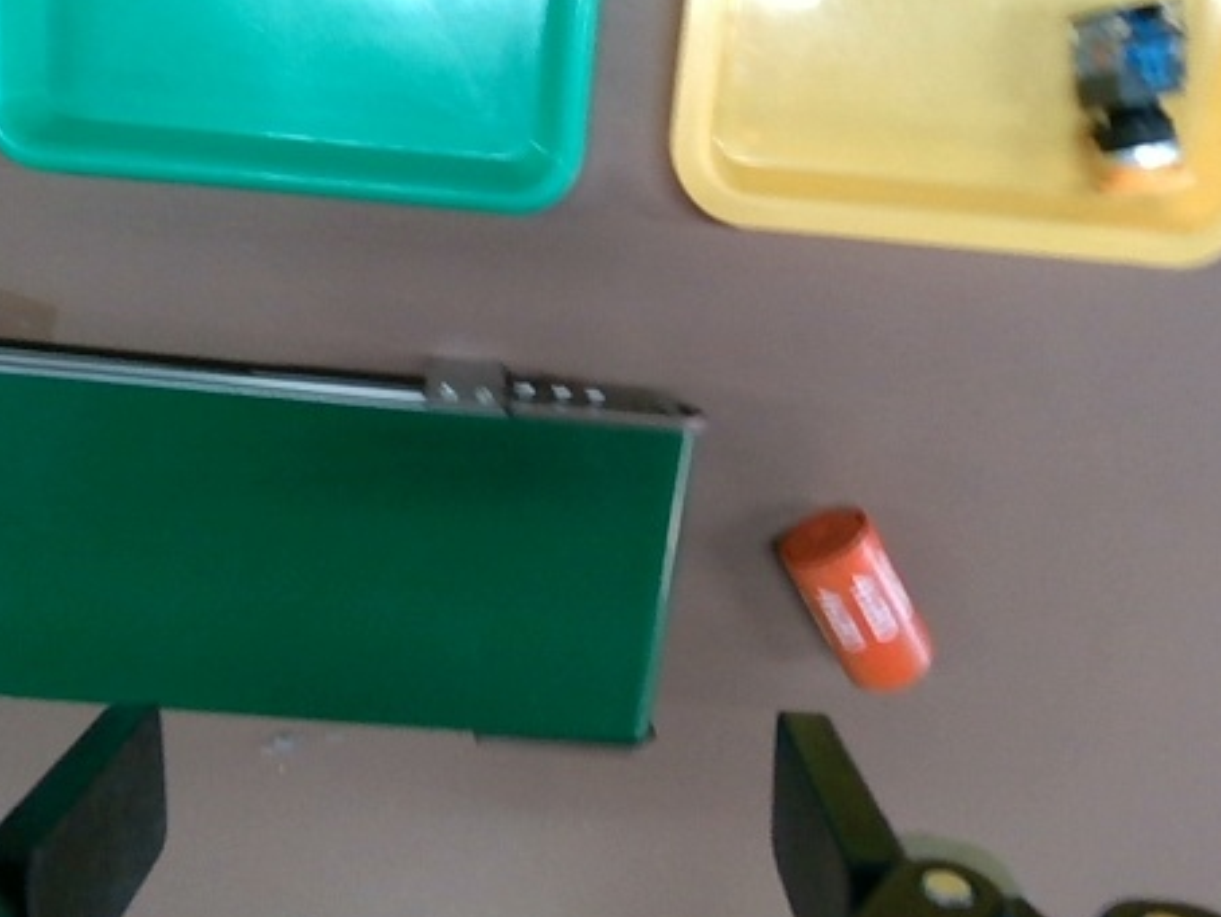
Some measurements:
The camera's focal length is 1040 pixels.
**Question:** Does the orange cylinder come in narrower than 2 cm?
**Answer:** no

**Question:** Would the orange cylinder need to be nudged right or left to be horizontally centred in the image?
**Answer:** left

